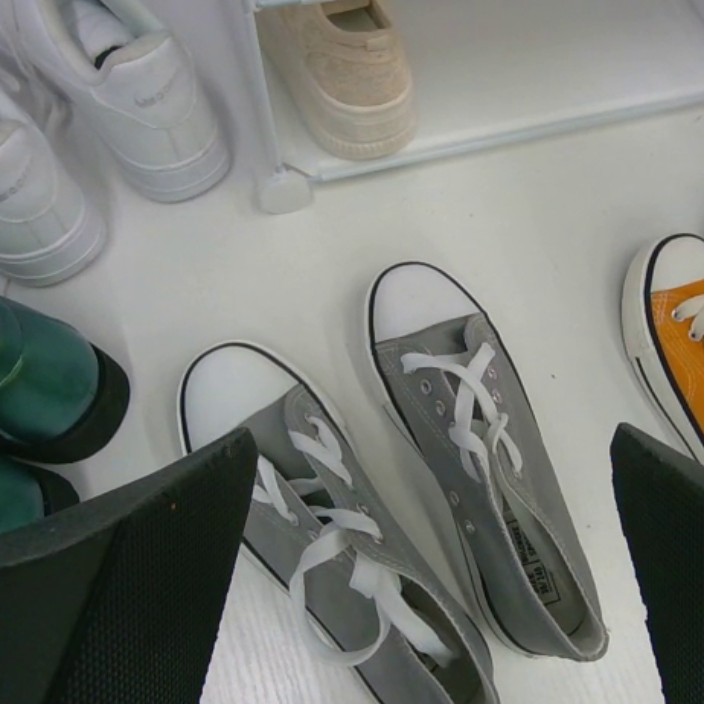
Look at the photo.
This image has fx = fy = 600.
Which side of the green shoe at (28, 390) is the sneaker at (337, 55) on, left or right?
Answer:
Right.
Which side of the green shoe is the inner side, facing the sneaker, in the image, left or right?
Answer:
Right.
